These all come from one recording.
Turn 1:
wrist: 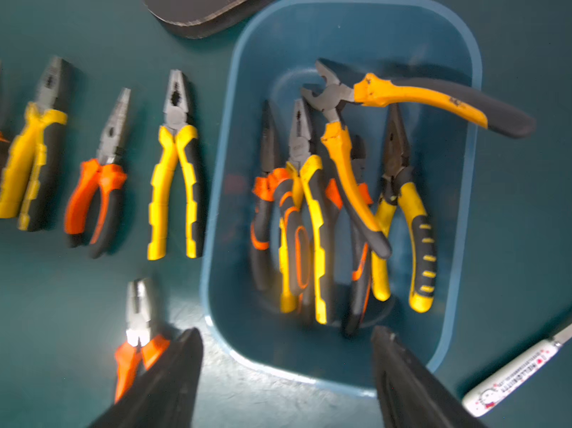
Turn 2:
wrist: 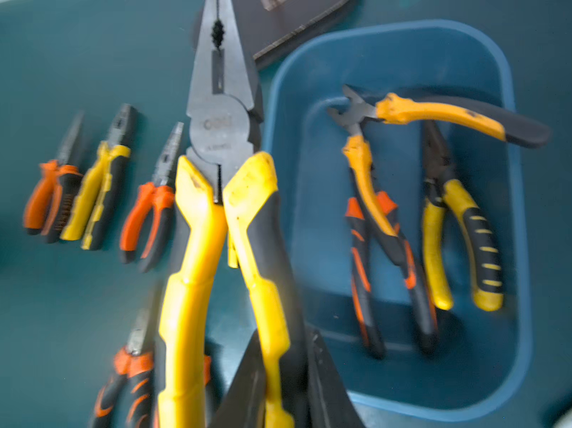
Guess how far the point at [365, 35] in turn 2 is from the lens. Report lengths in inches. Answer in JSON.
{"estimate_in": 8.1}

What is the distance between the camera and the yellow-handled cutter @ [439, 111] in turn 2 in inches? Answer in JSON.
{"estimate_in": 6.5}

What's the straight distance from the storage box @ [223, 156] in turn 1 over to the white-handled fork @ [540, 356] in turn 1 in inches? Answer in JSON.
{"estimate_in": 11.2}

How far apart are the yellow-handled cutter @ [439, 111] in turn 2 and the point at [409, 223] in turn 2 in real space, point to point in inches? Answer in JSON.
{"estimate_in": 3.5}

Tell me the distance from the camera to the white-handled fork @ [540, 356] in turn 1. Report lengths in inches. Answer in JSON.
{"estimate_in": 7.8}

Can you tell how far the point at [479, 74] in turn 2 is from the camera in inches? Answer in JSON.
{"estimate_in": 7.5}

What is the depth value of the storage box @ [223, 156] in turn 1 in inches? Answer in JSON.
{"estimate_in": 6.7}

